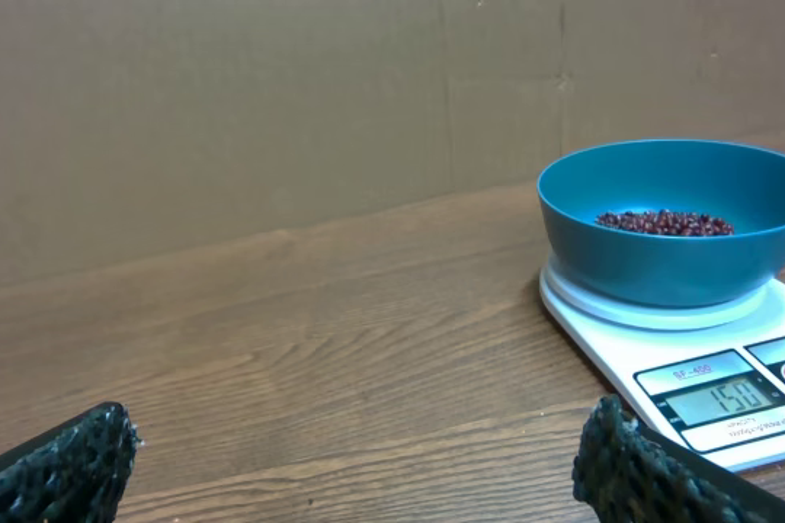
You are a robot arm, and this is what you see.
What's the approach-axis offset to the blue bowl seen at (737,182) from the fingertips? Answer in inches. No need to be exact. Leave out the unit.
11
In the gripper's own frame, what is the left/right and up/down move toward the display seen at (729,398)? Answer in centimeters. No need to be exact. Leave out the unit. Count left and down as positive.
-21, 11
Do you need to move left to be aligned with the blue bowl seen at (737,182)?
nope
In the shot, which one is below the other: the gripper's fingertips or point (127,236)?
the gripper's fingertips
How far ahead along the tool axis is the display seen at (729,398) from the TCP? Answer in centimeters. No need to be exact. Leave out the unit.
13
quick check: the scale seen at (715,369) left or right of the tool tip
right
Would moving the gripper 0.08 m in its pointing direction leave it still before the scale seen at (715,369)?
yep
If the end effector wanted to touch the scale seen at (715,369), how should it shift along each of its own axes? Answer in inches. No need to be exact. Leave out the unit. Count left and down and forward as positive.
-8, 4, 6
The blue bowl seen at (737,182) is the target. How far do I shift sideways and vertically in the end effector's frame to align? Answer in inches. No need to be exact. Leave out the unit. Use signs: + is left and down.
-11, 1
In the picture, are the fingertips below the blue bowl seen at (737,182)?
yep
